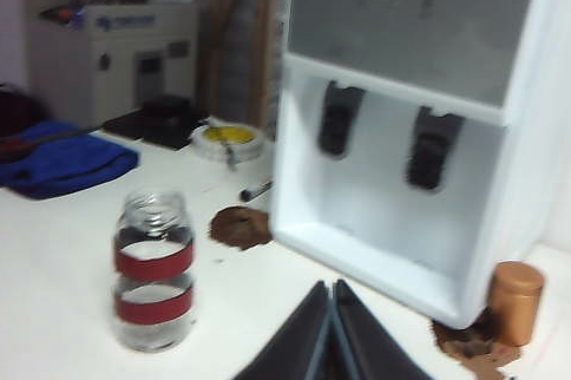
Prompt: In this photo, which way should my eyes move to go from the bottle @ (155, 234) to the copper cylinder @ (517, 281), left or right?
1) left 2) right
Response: 2

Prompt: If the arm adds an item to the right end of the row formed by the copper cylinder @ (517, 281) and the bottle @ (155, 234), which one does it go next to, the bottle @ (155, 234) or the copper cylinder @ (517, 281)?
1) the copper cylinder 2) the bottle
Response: 1

